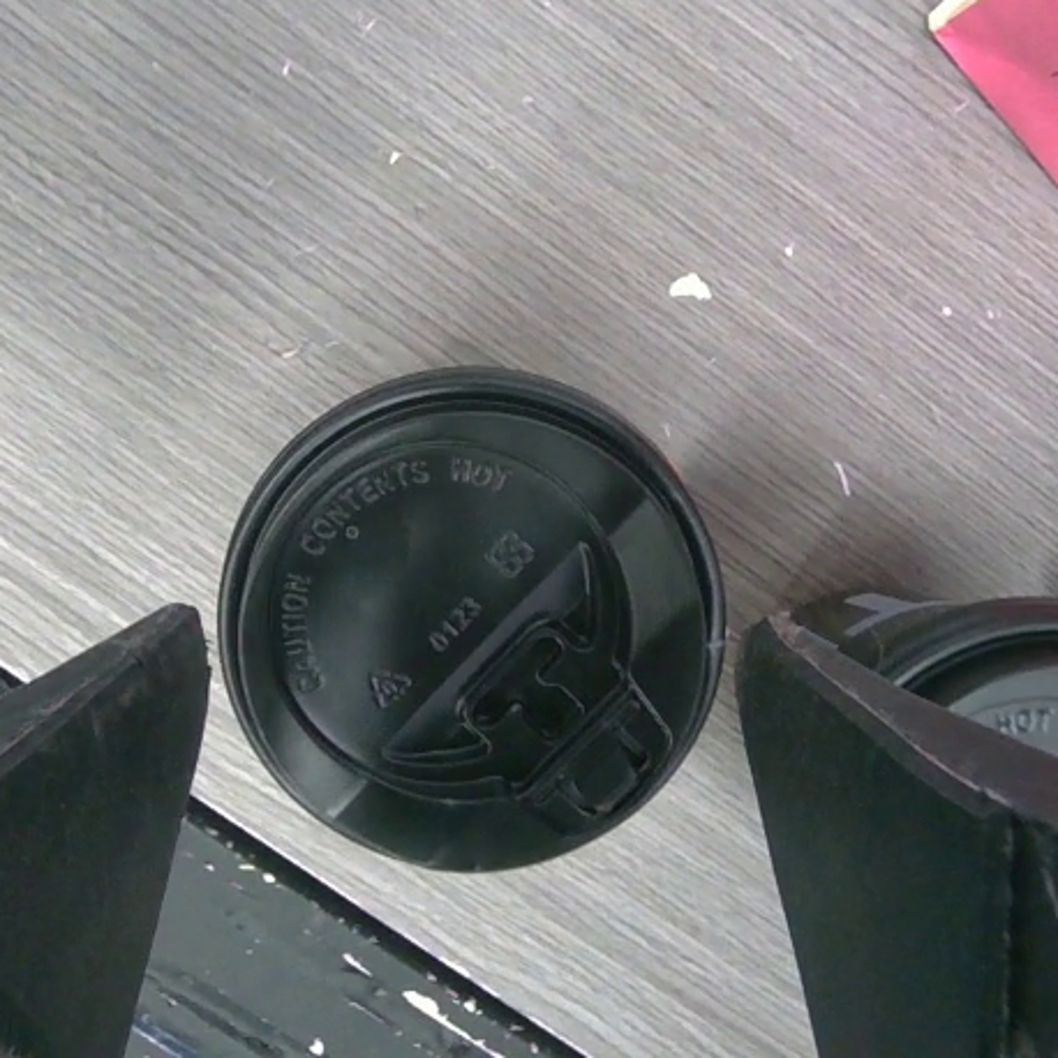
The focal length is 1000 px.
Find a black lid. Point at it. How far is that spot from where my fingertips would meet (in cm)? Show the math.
Where the fingertips would meet: pixel (468, 639), depth ≈ 14.9 cm
Black lid: pixel (477, 620), depth ≈ 16.7 cm
Forward = object depth − fingertip depth = 16.7 − 14.9 = 1.8 cm
Right of the fingertips ≈ 0.1 cm
Down from the fingertips ≈ -0.1 cm
Straight-line distance = √(forward² + right² + down²) = √(1.8² + 0.1² + (-0.1)²) = 1.8 cm
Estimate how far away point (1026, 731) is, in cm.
17.1
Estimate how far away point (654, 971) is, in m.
0.286
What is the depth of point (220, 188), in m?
0.255
